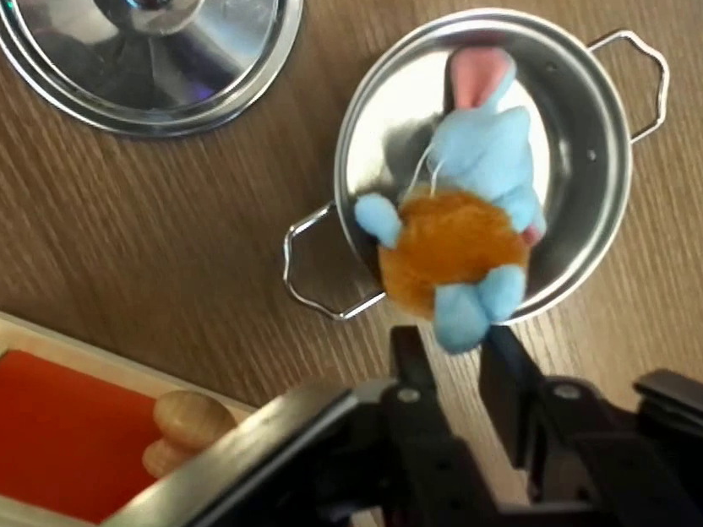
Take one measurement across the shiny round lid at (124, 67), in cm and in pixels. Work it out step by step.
True size ≈ 8.4 cm
Endpoints: (13, 67), (281, 67)
Size in the image = 281 - 13 = 268 px
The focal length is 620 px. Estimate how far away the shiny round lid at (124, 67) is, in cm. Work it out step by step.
Depth = focal length × true size / size in the image = 620 × 8.4 / 268 = 19.4 cm
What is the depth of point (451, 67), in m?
0.212
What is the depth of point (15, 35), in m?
0.193
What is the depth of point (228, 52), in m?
0.205
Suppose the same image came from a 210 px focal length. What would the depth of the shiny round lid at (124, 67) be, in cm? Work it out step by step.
Depth = focal length × true size / size in the image = 210 × 8.4 / 268 = 6.6 cm
